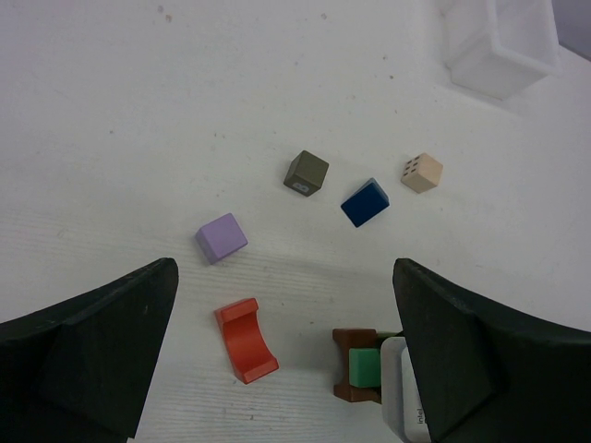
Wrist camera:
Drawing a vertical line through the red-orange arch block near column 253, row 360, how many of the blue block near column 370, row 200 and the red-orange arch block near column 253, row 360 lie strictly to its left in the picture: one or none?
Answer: none
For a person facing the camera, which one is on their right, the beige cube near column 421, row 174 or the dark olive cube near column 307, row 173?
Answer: the dark olive cube
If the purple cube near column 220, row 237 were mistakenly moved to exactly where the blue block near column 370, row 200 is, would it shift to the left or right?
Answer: right
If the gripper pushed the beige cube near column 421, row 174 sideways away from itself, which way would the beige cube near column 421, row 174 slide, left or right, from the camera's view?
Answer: right
